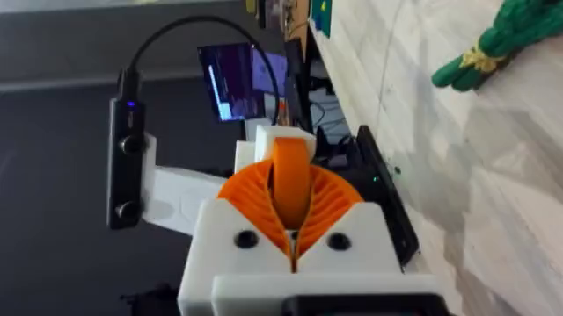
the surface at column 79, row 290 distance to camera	185.7 cm
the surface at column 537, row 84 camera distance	19.4 cm
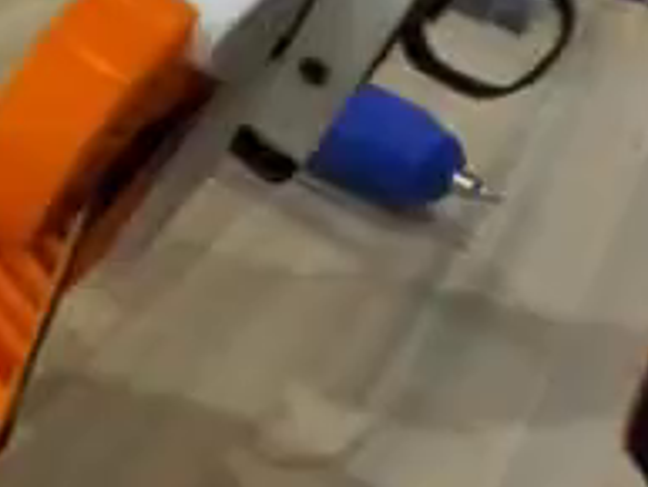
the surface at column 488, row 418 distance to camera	48.5 cm
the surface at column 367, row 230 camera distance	57.3 cm
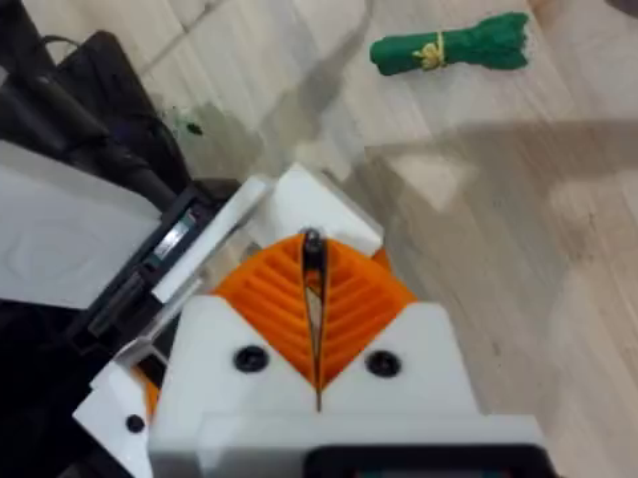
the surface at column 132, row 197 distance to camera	20.6 cm
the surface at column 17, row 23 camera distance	43.9 cm
